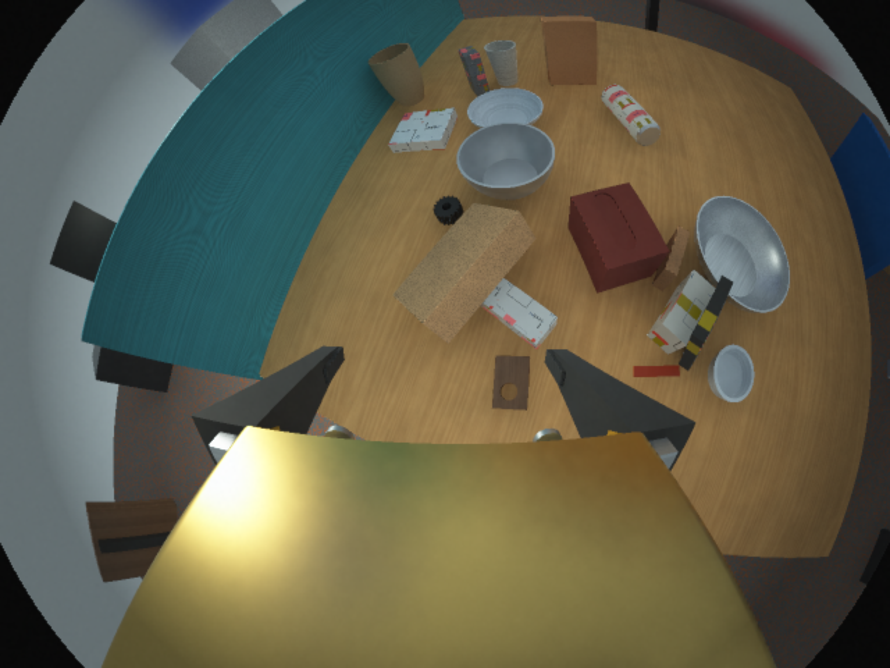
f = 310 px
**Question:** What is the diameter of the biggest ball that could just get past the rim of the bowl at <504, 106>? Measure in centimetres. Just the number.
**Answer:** 13.6

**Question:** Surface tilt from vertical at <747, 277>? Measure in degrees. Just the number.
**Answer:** 90

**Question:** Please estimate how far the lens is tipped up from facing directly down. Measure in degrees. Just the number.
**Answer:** 22

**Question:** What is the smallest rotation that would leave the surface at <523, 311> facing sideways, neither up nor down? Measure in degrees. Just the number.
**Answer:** 90

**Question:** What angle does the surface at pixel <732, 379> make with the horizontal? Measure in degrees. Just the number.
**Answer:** 0

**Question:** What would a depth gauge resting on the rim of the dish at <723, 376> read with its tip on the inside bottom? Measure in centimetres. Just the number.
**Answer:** 1.9

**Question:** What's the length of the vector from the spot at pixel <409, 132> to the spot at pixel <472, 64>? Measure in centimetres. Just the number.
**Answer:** 19.5

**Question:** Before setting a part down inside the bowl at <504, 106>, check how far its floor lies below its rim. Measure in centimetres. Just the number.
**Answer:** 3.2

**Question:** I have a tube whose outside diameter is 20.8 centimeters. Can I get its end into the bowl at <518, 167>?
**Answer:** no

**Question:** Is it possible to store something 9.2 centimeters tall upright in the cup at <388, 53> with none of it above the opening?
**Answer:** yes

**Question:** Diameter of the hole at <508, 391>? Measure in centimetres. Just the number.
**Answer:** 2.1

